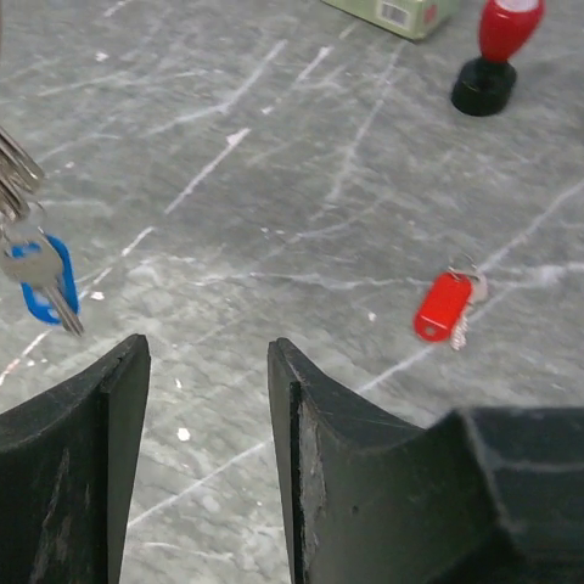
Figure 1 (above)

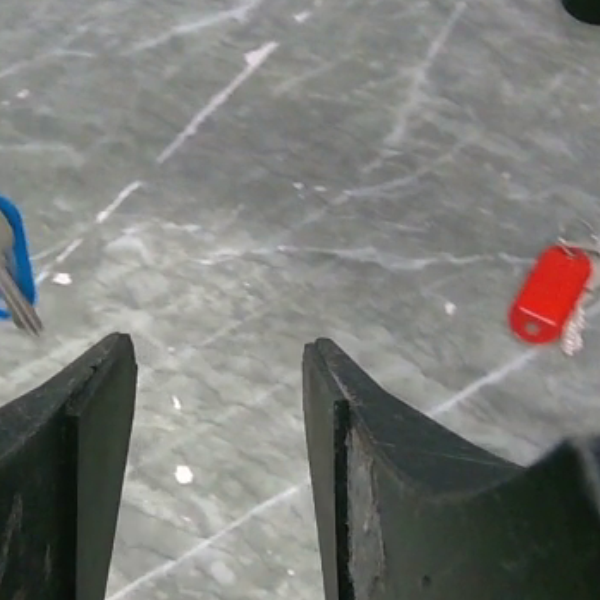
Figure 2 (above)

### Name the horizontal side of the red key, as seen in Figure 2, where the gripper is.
left

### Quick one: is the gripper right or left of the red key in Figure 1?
left

